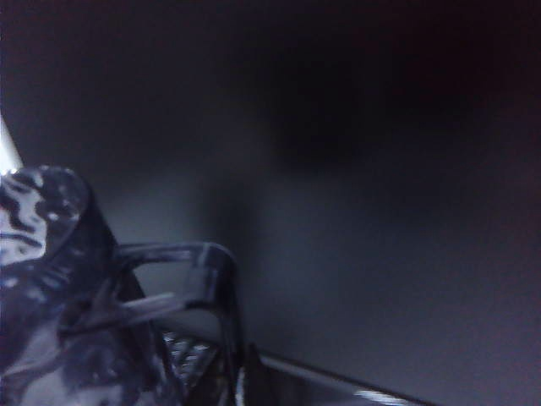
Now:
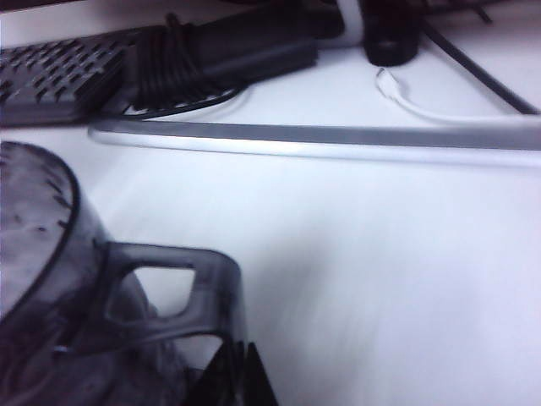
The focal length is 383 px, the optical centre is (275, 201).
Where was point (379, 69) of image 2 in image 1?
out of view
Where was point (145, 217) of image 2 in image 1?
out of view
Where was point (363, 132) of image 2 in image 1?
out of view
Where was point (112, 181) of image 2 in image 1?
out of view
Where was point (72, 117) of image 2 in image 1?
out of view
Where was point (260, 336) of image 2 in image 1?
out of view
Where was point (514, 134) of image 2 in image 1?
out of view
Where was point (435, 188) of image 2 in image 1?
out of view
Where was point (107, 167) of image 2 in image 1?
out of view
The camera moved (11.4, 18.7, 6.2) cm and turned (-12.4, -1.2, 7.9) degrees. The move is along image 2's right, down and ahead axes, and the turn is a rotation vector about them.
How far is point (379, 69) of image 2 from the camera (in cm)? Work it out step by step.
Match in image 1: out of view, so can't triangulate
Depth by eye: about 27.0 cm
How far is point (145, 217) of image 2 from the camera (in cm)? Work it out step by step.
Match in image 1: out of view, so can't triangulate
Depth by eye: about 21.9 cm
